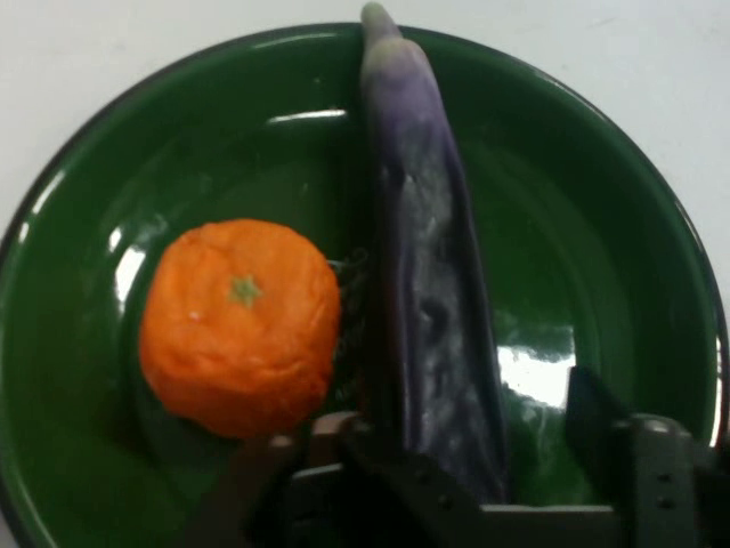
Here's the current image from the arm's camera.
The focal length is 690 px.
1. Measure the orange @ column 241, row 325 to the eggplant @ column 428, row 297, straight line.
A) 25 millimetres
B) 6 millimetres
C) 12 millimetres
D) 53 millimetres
D)
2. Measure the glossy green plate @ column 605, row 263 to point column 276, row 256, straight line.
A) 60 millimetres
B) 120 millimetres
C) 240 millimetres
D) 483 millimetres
B)
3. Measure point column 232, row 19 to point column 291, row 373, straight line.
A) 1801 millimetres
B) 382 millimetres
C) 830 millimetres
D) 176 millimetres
D)
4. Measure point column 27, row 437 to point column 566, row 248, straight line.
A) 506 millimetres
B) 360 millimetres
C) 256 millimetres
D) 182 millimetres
D)
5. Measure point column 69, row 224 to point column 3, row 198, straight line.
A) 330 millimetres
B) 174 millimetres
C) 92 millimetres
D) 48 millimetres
D)
